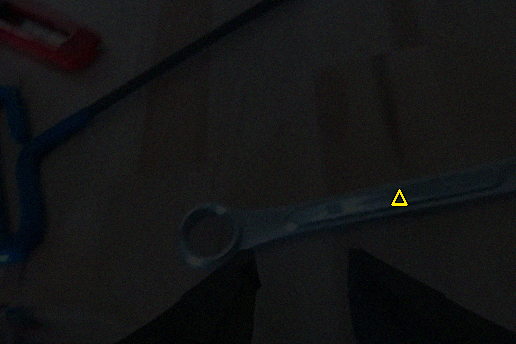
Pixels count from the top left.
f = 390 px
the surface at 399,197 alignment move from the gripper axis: Right by 3.0cm and up by 1.5cm
